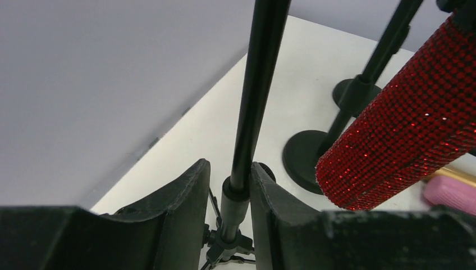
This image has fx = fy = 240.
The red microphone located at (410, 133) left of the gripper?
no
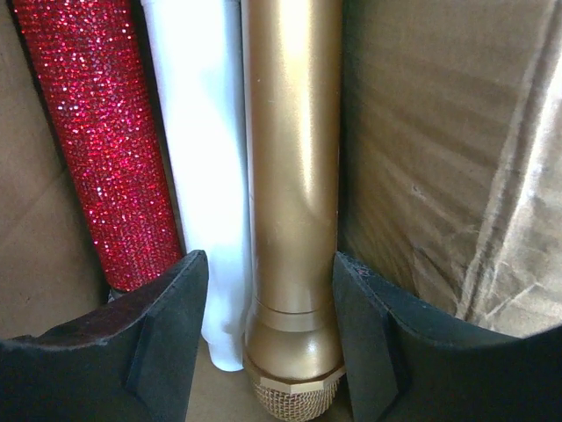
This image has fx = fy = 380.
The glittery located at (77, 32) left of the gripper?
yes
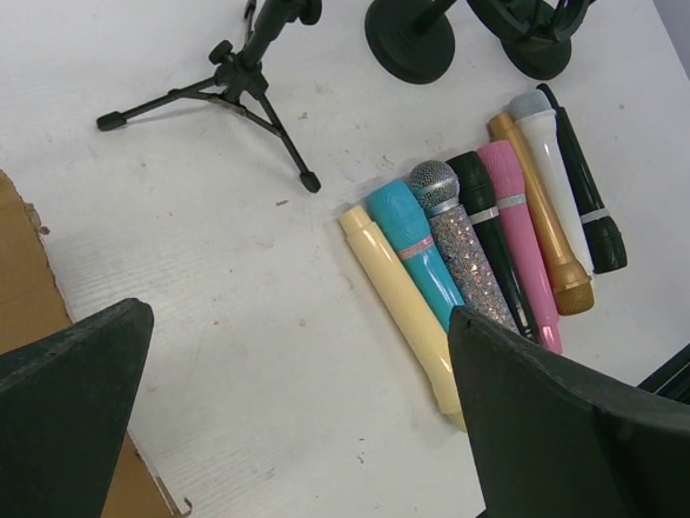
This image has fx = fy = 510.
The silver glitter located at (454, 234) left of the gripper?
no
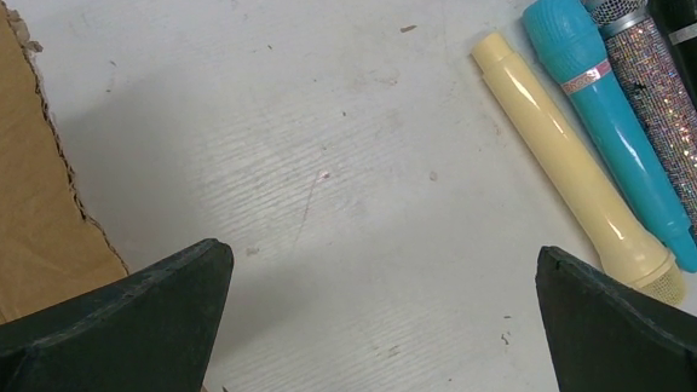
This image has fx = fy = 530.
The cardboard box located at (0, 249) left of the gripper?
yes
